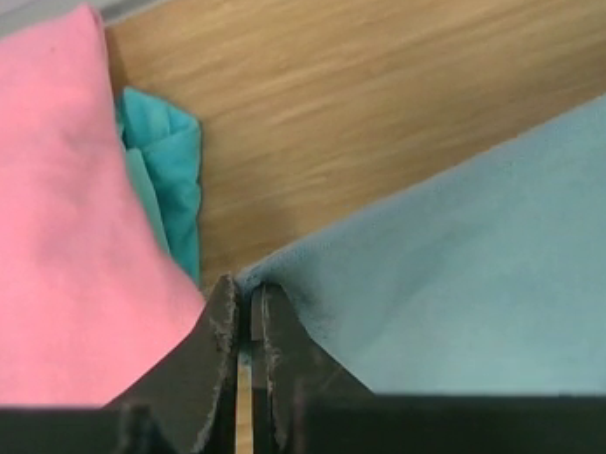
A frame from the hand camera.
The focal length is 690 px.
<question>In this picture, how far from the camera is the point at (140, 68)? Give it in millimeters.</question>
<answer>I'd say 339mm.</answer>
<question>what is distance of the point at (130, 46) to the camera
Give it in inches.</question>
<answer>Depth: 13.4in.</answer>
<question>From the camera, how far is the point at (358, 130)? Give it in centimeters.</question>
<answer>About 30.4cm.</answer>
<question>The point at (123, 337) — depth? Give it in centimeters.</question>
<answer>Around 24.3cm.</answer>
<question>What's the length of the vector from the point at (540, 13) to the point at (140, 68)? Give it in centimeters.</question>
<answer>Roughly 18.8cm.</answer>
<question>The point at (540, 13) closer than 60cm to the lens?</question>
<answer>yes</answer>
